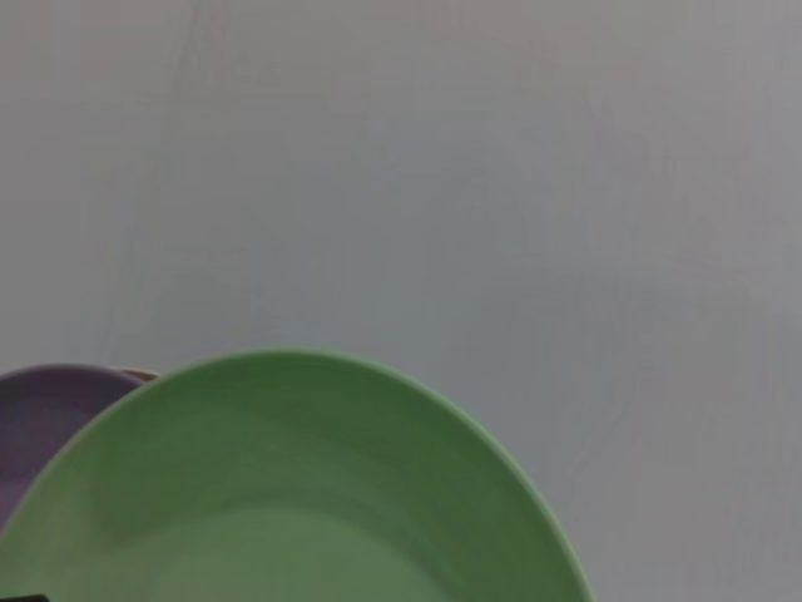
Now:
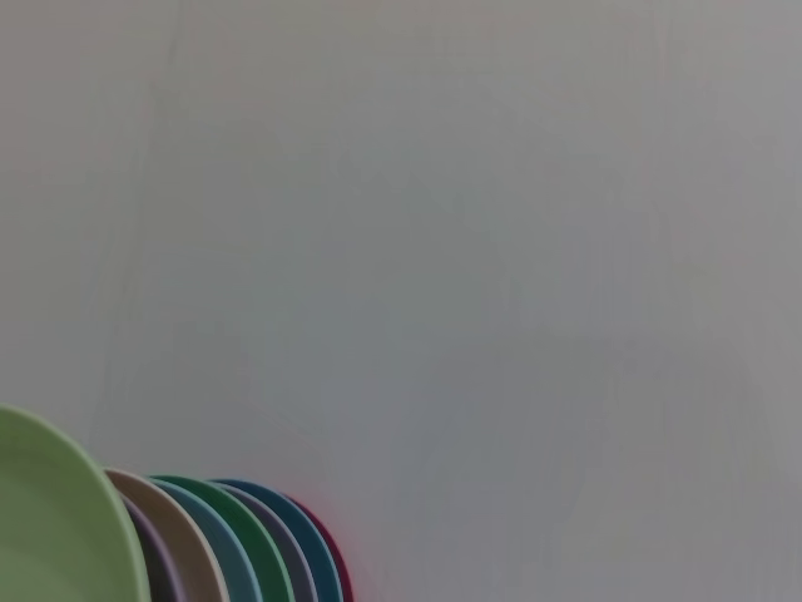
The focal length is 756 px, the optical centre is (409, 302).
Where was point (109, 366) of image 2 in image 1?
[133, 244]
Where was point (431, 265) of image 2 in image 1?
[497, 186]
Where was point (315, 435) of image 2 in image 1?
[350, 349]
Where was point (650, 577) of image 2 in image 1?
[683, 539]
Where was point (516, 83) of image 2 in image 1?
out of view
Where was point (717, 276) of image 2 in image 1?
out of view
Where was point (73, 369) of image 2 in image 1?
[93, 241]
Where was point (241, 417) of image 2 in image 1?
[272, 318]
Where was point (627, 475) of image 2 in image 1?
[675, 436]
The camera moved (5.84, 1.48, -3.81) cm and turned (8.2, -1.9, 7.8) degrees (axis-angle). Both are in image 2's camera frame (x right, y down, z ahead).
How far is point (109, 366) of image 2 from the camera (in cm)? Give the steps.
Same point in image 1: (133, 244)
Lens distortion: small
Corrected for the turn = (133, 244) rotated by (-8.2, 1.9, -7.8) degrees = (162, 388)
Parallax in x = 162 − 109 = 53 px
Pixels from centre = 162 − 409 = -247 px
Depth = (focal length × move right − pixels from centre × move ahead) ÷ parallax = (756 × 5.84 − (-247) × (-3.81)) ÷ 53 = (4415.04 − 941.07) ÷ 53 = 3473.97 ÷ 53 = 65.5 cm
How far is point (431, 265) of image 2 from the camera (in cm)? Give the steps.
Same point in image 1: (497, 186)
Lens distortion: small
Corrected for the turn = (497, 186) rotated by (-8.2, 1.9, -7.8) degrees = (512, 282)
Parallax in x = 512 − 431 = 81 px
Pixels from centre = 512 − 409 = 103 px
Depth = (focal length × move right − pixels from centre × move ahead) ÷ parallax = (756 × 5.84 − 103 × (-3.81)) ÷ 81 = (4415.04 − (-392.43)) ÷ 81 = 4807.47 ÷ 81 = 59.4 cm
